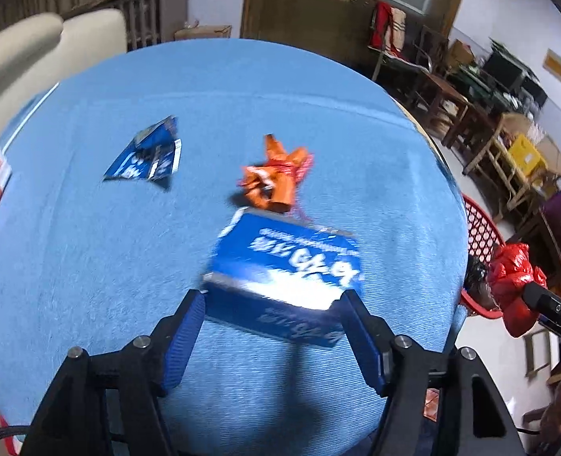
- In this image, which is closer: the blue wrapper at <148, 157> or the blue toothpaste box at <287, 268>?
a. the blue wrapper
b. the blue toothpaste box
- b
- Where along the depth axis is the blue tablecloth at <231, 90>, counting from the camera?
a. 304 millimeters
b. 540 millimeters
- a
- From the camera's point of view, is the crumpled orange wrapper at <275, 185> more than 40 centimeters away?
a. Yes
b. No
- b
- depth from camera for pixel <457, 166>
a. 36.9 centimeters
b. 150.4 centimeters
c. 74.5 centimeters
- b
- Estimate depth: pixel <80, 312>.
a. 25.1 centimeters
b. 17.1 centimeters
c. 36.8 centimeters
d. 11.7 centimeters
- d
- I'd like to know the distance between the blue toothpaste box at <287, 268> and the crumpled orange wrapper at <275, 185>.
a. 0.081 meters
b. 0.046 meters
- a
